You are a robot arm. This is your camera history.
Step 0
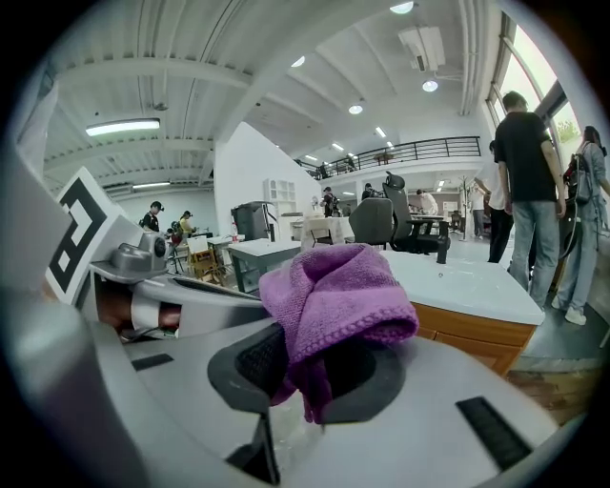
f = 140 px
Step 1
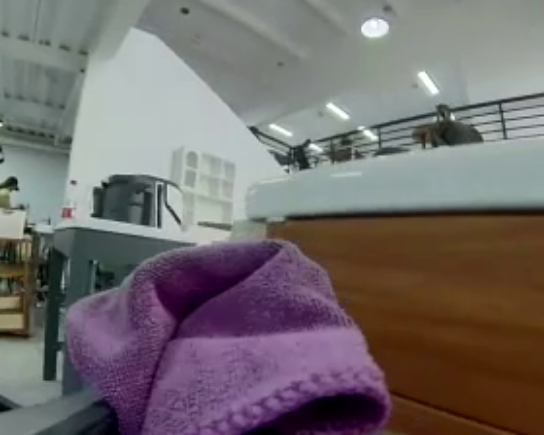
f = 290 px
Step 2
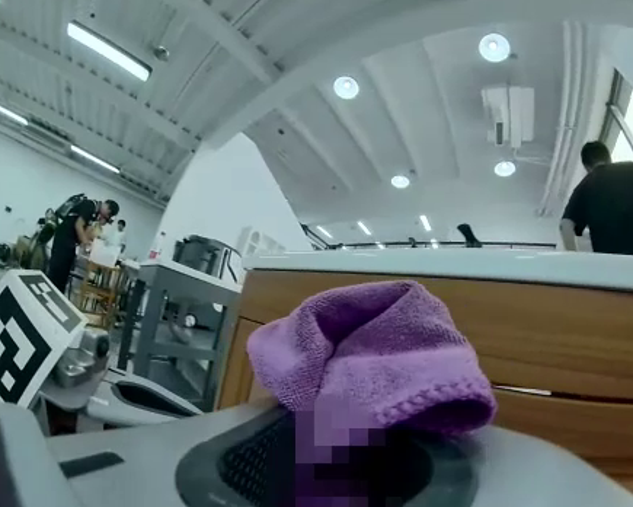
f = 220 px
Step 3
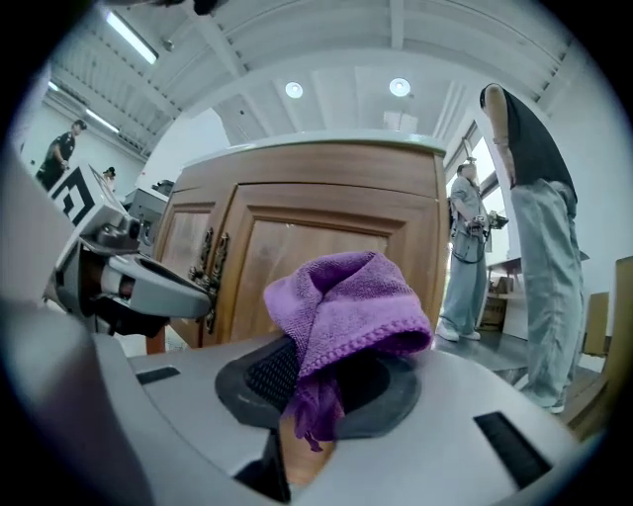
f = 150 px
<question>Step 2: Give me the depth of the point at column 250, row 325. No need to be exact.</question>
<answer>0.3 m or so.</answer>
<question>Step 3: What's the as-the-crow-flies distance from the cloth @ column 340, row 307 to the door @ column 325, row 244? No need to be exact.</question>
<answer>It's about 0.1 m.</answer>
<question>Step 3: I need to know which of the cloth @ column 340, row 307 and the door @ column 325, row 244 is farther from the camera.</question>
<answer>The door, it's more distant.</answer>
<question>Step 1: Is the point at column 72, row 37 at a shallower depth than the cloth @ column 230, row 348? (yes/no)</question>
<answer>no</answer>
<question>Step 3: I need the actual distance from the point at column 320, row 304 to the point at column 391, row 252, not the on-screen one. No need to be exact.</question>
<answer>~0.1 m</answer>
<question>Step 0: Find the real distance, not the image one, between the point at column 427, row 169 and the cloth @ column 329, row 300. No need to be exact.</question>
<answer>Around 6.5 m, point to point.</answer>
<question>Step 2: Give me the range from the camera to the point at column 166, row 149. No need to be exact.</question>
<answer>Close to 3.5 m.</answer>
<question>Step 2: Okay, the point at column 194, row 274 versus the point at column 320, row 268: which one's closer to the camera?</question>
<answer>Closer: the point at column 320, row 268</answer>
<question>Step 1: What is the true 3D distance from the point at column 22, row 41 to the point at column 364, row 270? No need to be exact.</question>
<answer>That's roughly 4.0 m.</answer>
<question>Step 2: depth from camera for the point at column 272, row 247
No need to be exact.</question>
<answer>It's roughly 4.6 m from the lens.</answer>
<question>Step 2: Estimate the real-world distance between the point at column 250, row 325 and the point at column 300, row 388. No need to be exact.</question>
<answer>Somewhere around 0.2 m.</answer>
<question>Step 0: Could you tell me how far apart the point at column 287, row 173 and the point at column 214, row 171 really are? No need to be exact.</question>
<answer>Looks like 2.4 m.</answer>
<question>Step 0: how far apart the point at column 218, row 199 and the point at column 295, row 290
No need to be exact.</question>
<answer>Just about 3.1 m.</answer>
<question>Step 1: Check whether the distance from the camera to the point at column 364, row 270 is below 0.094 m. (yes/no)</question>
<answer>no</answer>
